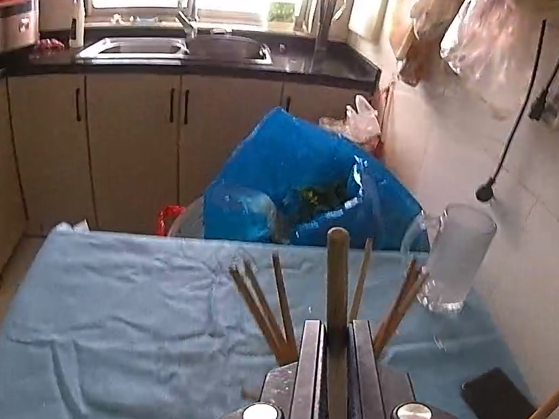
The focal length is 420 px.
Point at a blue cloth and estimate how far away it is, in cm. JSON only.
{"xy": [105, 355], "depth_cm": 41.8}
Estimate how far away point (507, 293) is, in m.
0.750
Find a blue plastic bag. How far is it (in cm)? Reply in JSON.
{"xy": [301, 179], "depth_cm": 91.8}
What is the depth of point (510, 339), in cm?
72.4
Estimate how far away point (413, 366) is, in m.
0.511
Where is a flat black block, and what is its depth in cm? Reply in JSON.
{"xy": [497, 402], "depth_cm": 47.1}
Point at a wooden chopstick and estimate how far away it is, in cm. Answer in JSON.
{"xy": [336, 287], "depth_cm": 12.2}
